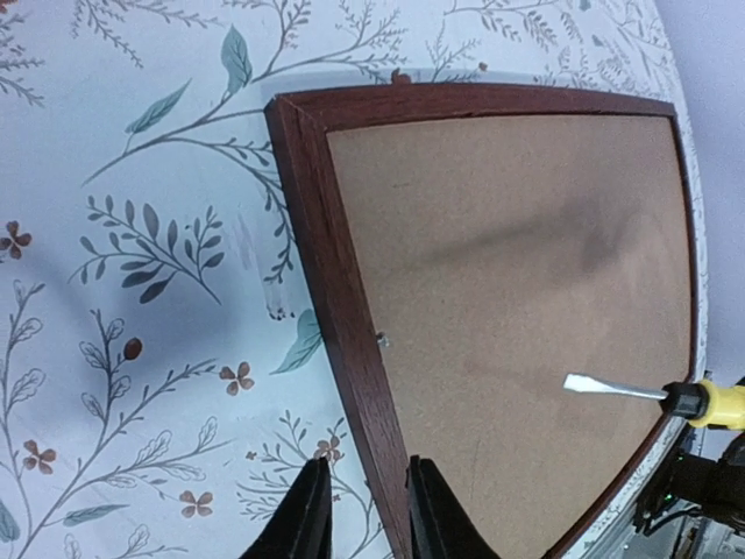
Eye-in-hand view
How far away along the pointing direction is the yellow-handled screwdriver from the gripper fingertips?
roughly 1.7 cm

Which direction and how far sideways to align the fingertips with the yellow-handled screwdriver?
12.7 cm to the right

